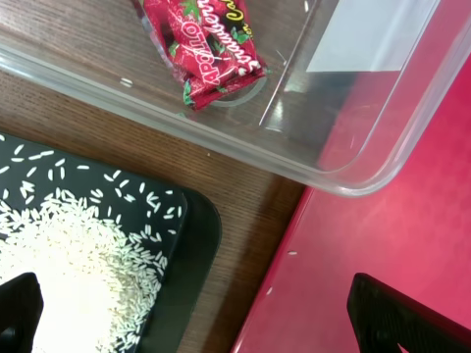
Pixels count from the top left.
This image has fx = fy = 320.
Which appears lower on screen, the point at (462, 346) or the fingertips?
The point at (462, 346) is lower in the image.
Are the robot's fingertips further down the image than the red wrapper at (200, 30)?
Yes.
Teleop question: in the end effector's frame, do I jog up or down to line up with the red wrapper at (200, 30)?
You'd move up.
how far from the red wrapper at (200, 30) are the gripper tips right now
I estimate 11.6 centimeters.
